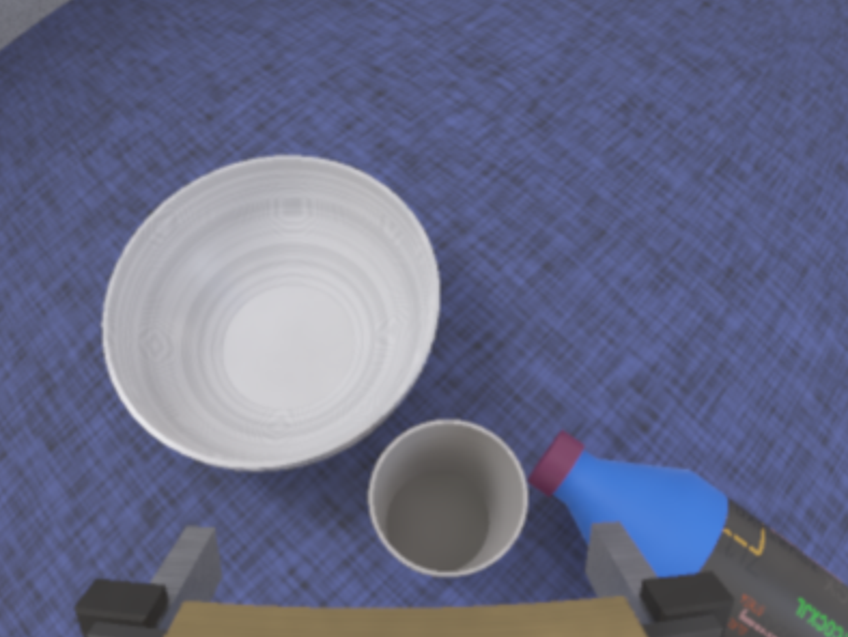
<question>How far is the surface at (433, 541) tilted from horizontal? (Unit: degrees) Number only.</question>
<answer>0</answer>
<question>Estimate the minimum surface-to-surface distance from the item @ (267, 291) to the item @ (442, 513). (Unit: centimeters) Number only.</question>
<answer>1.7</answer>
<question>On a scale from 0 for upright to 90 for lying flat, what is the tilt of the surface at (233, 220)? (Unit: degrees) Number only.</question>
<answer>32</answer>
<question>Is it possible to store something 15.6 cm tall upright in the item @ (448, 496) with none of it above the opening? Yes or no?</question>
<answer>no</answer>
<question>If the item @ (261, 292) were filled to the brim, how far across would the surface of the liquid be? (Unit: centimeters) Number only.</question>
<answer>16.1</answer>
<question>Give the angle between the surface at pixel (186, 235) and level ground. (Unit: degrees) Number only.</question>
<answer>66</answer>
